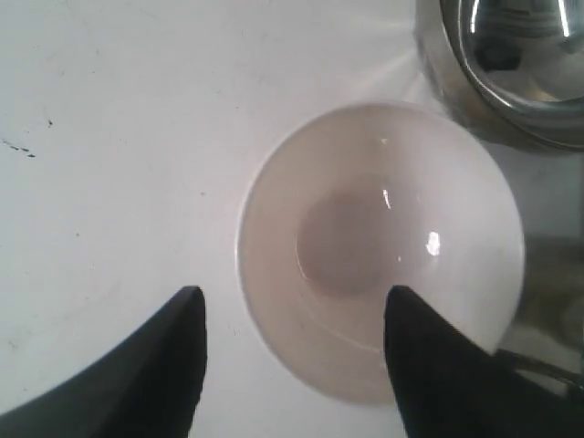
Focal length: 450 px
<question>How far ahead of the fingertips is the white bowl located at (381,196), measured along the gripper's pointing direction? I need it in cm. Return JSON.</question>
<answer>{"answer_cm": 10.6}</answer>
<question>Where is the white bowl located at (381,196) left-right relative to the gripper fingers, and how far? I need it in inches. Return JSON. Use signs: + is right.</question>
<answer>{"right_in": 1.7}</answer>
